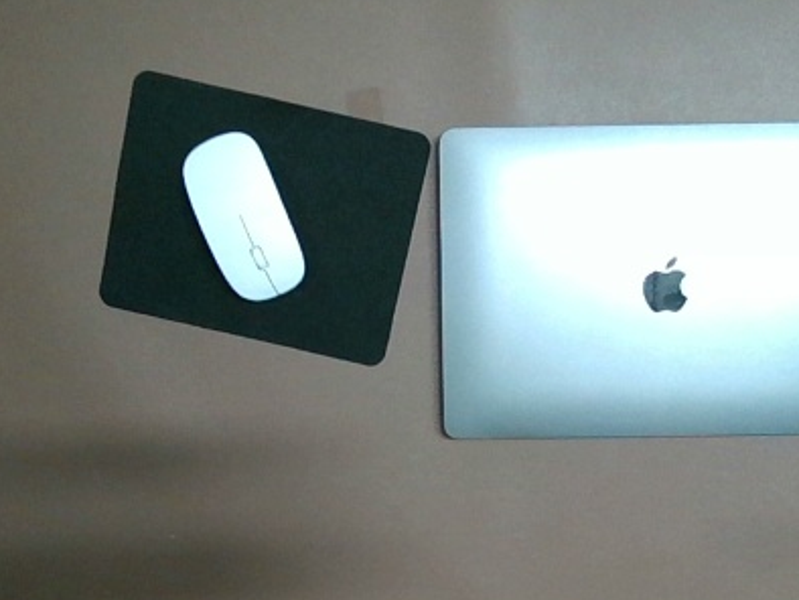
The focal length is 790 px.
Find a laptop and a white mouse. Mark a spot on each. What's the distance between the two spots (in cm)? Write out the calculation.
Laptop: at (668, 278), depth ≈ 53.7 cm
White mouse: at (230, 187), depth ≈ 51.7 cm
Difference in the image plane ≈ 30.0 cm
Depth difference = 53.7 − 51.7 = 2.0 cm
Distance = √(difference in the image plane² + depth difference²) = √(30.0² + 2.0²) = 30.1 cm
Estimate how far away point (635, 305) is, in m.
0.54
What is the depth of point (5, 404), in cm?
56.5
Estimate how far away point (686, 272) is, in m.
0.54
